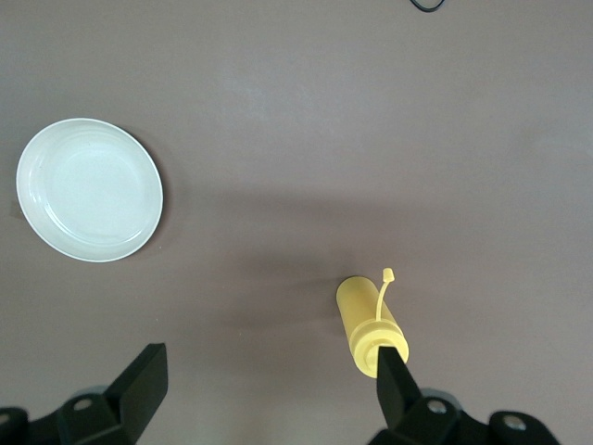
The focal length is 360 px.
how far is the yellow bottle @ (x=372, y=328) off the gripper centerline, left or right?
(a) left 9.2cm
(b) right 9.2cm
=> b
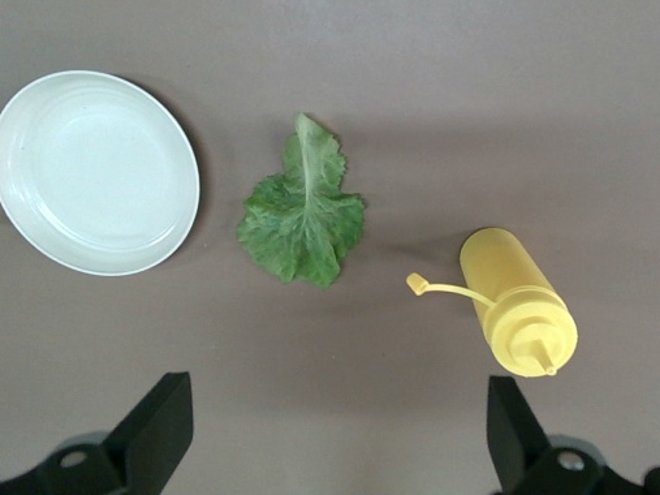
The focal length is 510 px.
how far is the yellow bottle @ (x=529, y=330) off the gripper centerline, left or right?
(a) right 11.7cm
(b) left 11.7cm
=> a
